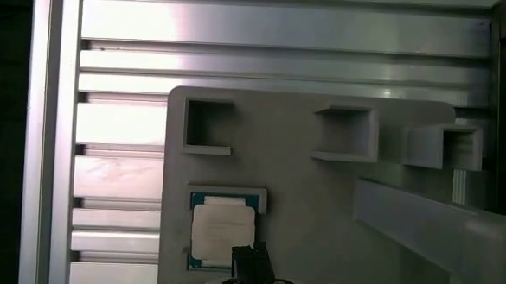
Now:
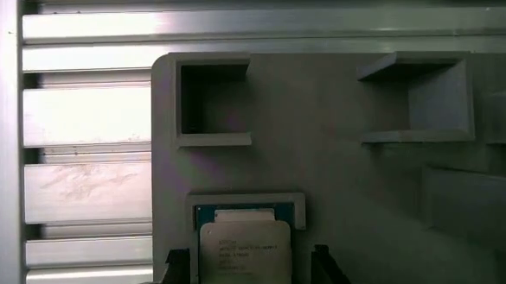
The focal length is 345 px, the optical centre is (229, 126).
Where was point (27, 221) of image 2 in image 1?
[74, 195]
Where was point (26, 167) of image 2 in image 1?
[76, 157]
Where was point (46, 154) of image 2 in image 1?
[89, 149]
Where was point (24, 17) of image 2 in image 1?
[81, 52]
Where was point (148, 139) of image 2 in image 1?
[162, 144]
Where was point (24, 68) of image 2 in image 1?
[79, 88]
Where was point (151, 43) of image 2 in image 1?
[169, 76]
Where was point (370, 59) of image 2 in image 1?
[323, 99]
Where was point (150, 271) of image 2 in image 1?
[157, 236]
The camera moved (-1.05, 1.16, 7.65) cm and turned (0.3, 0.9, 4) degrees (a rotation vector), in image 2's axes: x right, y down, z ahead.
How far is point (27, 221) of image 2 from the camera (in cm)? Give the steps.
Same point in image 1: (74, 195)
Lens distortion: small
Without the rotation = (74, 195) rotated by (-0.3, -0.9, -4) degrees = (73, 208)
Parallax in x = 73 - 27 = 46 px
Pixels from centre = 73 - 229 = -156 px
Depth = (focal length · move right - pixels from centre · move ahead) / parallax = (345 · (-1.05) - (-156) · 7.65) / 46 = (-362.25 - (-1193.4)) / 46 = 831.15 / 46 = 18.1 cm
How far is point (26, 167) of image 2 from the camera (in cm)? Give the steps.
Same point in image 1: (76, 157)
Lens distortion: small
Without the rotation = (76, 157) rotated by (-0.3, -0.9, -4) degrees = (72, 170)
Parallax in x = 72 - 26 = 46 px
Pixels from centre = 72 - 229 = -157 px
Depth = (focal length · move right - pixels from centre · move ahead) / parallax = (345 · (-1.05) - (-157) · 7.65) / 46 = (-362.25 - (-1201.05)) / 46 = 838.8 / 46 = 18.2 cm
